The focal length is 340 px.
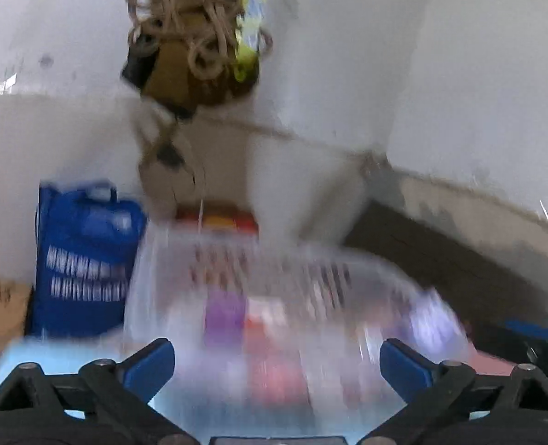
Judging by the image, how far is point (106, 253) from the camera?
67.2 cm

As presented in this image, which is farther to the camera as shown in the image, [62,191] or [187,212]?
[187,212]

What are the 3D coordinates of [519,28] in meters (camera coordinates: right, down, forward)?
(0.887, -0.756, 0.868)

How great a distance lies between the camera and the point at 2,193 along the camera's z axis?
0.61m

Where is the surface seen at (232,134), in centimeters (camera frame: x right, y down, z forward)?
(-11.4, -24.5, 93.1)

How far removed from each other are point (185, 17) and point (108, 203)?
17.77 inches

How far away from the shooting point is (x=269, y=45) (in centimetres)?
60.5

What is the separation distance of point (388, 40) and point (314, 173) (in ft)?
2.00

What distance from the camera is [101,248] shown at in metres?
0.67

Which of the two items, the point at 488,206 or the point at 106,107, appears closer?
the point at 106,107

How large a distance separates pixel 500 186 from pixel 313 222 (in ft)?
2.24

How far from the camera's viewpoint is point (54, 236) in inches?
24.48

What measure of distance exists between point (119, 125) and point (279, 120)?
471mm

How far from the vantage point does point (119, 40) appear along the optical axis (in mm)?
658

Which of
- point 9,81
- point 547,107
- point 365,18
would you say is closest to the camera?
point 9,81

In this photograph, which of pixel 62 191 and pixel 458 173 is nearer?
pixel 62 191

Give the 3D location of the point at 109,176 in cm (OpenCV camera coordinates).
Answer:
(-39.9, -12.0, 76.7)

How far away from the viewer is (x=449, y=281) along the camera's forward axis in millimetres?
989

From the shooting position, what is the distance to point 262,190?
1.06 metres

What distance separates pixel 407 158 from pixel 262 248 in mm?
1062

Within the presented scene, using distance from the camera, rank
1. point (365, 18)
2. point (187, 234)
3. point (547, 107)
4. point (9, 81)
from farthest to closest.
1. point (365, 18)
2. point (547, 107)
3. point (9, 81)
4. point (187, 234)

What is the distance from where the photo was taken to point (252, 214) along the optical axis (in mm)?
1072

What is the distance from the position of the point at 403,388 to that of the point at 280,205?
1.02 m
